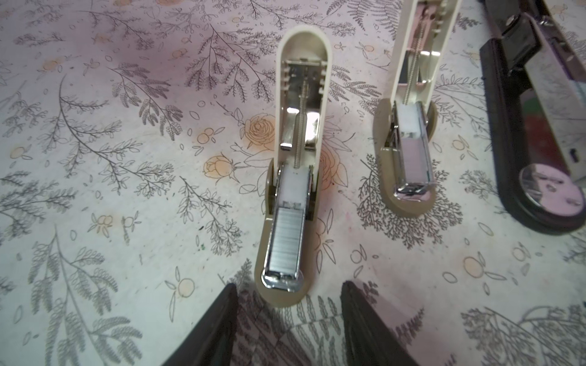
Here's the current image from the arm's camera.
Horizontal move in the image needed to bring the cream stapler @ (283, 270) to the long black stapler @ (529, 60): right.
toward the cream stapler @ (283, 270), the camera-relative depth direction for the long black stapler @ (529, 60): closer
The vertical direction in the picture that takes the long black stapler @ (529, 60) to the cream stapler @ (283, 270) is down.
